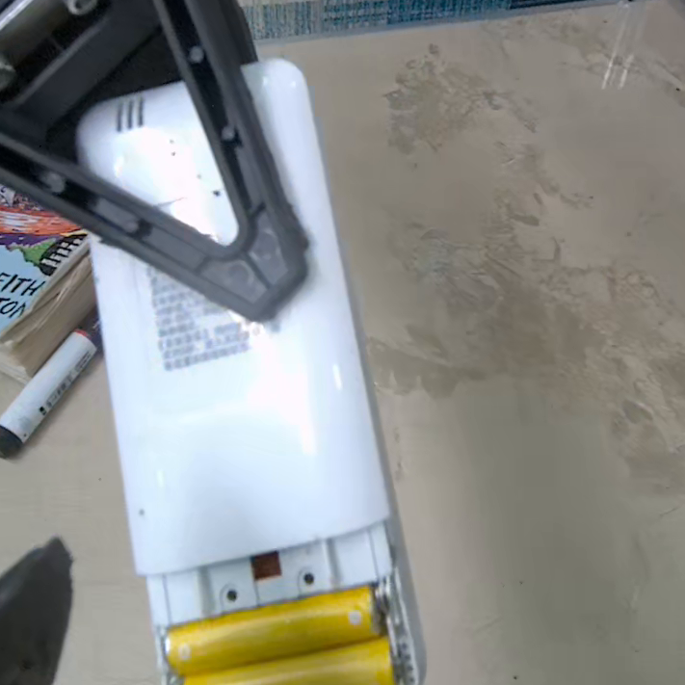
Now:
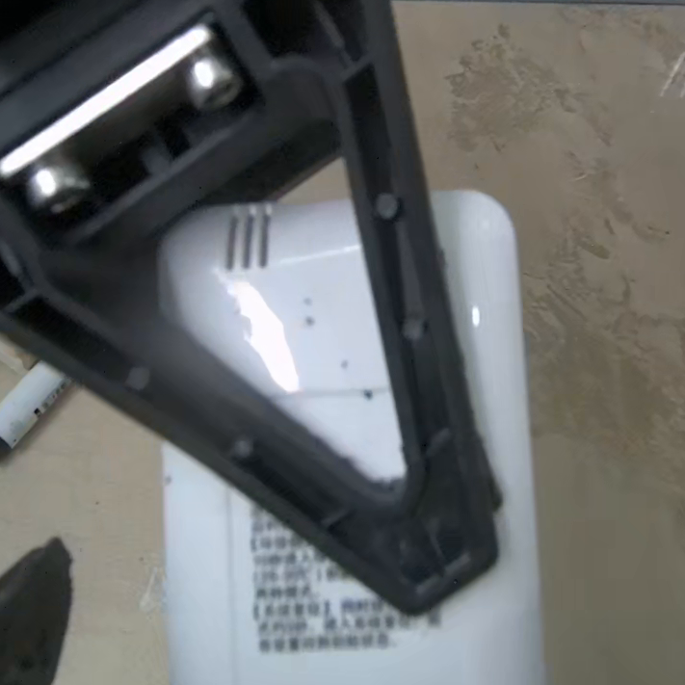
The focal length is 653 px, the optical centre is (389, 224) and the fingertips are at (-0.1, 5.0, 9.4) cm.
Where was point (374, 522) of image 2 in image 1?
[221, 262]
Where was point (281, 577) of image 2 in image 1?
[174, 320]
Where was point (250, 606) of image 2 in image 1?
[156, 342]
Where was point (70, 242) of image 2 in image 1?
[7, 108]
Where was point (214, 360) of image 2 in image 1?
[114, 187]
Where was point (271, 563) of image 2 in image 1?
[167, 312]
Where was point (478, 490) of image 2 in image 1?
[290, 236]
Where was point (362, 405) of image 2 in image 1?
[213, 200]
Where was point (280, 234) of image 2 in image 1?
[150, 106]
